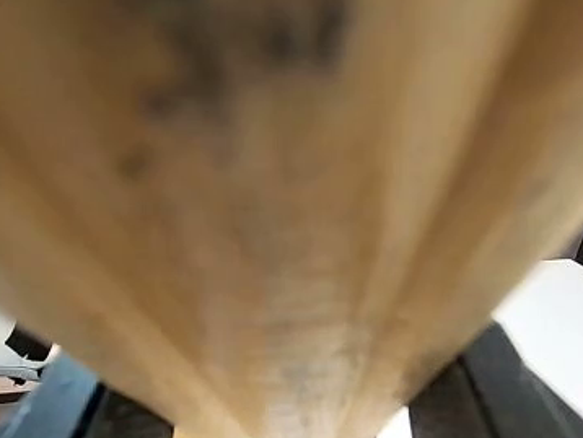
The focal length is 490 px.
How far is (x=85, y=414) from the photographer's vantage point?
0.200 feet

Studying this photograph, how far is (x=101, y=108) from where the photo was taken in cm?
4.0

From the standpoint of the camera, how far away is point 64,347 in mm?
61

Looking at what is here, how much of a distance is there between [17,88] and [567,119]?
1.75 inches

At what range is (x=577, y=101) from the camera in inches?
1.64

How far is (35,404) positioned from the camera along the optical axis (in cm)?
6.3

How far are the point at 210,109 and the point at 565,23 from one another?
0.092 ft

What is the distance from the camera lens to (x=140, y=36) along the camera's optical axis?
37 millimetres

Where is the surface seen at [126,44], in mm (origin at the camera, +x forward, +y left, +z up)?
(38, 12, 12)

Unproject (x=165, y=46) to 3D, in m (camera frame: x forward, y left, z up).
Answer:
(0.038, 0.009, 0.012)

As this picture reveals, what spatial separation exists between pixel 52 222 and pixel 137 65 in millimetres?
18

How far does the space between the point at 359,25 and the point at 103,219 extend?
28 mm

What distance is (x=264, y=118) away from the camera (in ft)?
0.13

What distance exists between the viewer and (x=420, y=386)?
0.07 meters

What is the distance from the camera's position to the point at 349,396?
7.0 centimetres

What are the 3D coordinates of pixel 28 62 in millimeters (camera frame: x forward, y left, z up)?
(39, 19, 11)

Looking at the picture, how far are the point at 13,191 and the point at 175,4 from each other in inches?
0.87
